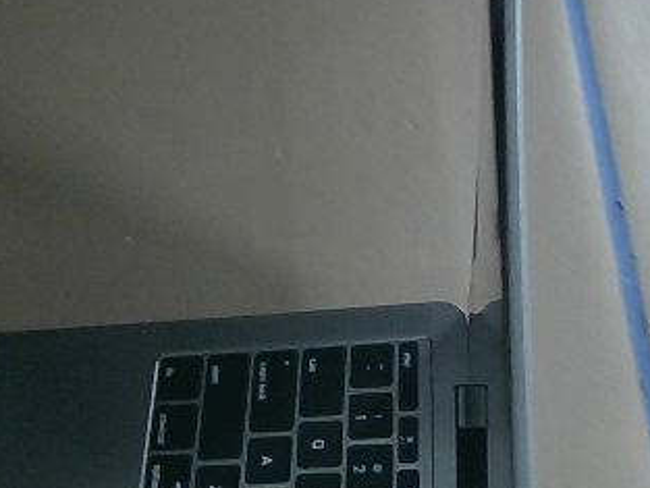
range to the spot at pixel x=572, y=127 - 469 mm
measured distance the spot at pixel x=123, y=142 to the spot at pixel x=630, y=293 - 242 mm
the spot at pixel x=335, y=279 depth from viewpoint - 433 mm
